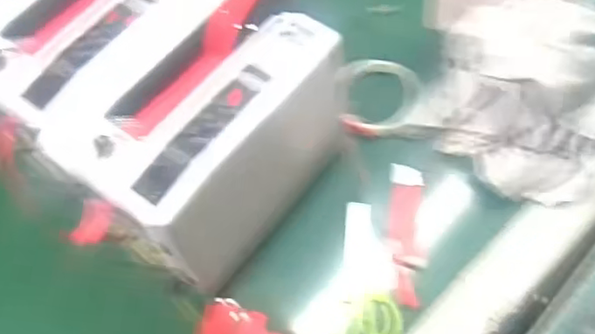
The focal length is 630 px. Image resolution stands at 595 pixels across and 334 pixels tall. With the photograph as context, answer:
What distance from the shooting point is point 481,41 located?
0.550 metres

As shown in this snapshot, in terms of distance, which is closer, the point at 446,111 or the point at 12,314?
the point at 446,111

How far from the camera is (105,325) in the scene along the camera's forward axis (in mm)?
1476

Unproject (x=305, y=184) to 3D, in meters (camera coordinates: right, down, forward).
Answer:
(0.008, 0.017, 0.606)

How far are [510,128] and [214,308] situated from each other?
31.5 centimetres

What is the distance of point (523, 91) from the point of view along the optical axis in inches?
20.70

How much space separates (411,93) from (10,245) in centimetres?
118.5

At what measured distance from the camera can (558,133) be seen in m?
0.547

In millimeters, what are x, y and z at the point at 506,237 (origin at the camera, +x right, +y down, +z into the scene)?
(187, 63, 549)

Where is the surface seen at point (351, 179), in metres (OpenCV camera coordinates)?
(0.054, 0.013, 0.623)

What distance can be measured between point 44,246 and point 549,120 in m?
1.268

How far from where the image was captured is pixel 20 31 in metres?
0.546

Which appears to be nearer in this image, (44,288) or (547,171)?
(547,171)

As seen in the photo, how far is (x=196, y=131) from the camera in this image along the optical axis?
467 mm

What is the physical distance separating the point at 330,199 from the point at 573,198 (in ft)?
0.742

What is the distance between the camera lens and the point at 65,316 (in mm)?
1475

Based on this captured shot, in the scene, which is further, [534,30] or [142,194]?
[534,30]

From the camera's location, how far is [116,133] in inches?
19.03

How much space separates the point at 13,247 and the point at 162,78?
44.96 inches

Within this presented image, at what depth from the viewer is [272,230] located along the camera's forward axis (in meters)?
0.593

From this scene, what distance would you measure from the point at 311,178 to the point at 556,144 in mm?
229

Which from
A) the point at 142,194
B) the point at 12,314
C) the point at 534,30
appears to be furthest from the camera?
the point at 12,314

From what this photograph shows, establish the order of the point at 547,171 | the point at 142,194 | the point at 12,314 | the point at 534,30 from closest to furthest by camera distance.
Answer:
the point at 142,194 → the point at 534,30 → the point at 547,171 → the point at 12,314
